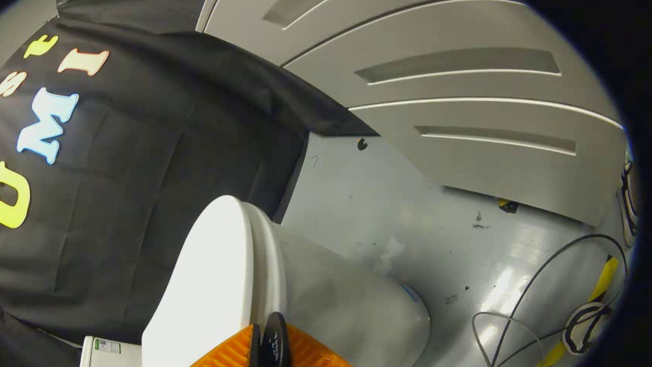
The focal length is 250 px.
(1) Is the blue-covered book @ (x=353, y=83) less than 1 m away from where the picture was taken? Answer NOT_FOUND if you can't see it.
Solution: NOT_FOUND
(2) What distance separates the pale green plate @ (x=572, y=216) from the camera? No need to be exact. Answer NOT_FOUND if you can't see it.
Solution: NOT_FOUND
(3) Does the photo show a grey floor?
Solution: Yes.
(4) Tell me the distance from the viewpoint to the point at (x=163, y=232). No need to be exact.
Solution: 0.91 m.
